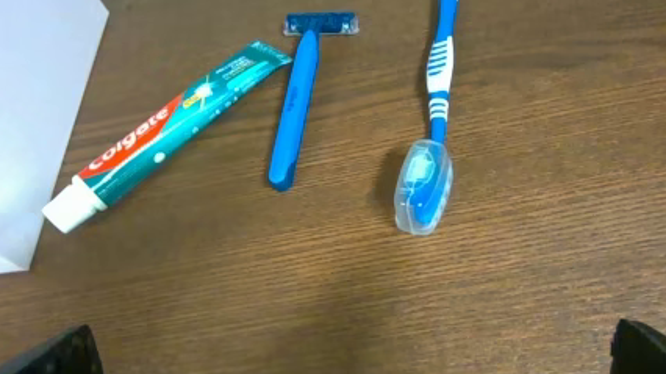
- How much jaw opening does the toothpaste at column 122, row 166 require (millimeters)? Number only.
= 22
